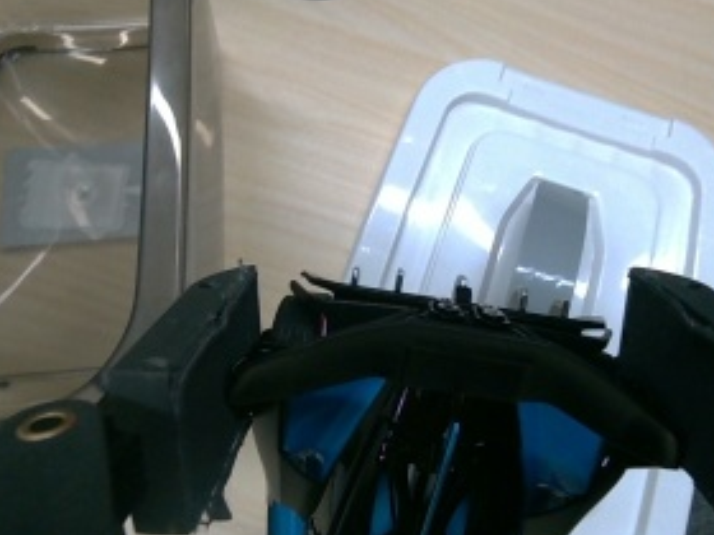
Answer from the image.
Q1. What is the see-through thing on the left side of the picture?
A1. A clear plastic container

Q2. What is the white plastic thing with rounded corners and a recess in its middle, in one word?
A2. Lid

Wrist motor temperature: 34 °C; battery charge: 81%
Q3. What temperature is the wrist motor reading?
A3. 34 °C

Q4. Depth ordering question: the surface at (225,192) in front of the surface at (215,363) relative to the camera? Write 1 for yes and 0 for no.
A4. 0

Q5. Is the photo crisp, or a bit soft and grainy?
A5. A bit soft and grainy

